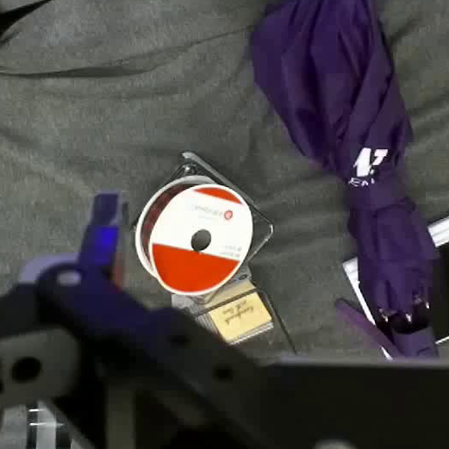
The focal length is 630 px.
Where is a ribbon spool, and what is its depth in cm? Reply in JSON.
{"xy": [194, 232], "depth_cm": 52.9}
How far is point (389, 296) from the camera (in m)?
0.608
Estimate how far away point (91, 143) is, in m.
0.606
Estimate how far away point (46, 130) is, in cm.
60.0
